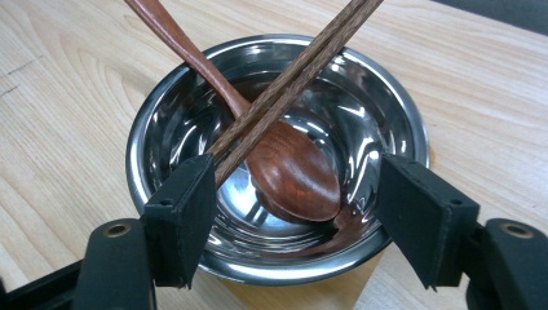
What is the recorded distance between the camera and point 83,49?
0.24 meters

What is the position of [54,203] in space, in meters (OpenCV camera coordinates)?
(-0.132, 0.030, 0.169)

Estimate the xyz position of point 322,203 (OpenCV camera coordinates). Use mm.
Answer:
(26, 26, 147)

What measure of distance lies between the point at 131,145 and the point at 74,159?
0.292ft

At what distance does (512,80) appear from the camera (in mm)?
207

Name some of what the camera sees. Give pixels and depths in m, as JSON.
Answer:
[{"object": "round shiny steel bowl", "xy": [194, 110], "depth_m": 0.158}, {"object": "reddish-brown wooden spoon", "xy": [294, 171], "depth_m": 0.147}]

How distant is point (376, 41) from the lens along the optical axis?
0.23m

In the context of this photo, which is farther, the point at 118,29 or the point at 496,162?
the point at 118,29

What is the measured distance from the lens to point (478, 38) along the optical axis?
0.23 m

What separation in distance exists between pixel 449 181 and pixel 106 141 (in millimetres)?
222

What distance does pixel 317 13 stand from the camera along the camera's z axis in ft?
0.85

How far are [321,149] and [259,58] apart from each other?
0.07 m

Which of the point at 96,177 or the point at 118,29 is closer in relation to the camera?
the point at 96,177

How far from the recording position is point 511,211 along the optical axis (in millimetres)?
155

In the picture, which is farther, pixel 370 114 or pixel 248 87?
pixel 248 87

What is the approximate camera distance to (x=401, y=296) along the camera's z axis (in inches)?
5.34

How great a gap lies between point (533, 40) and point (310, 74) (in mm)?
220

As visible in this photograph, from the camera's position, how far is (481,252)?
6.3 cm
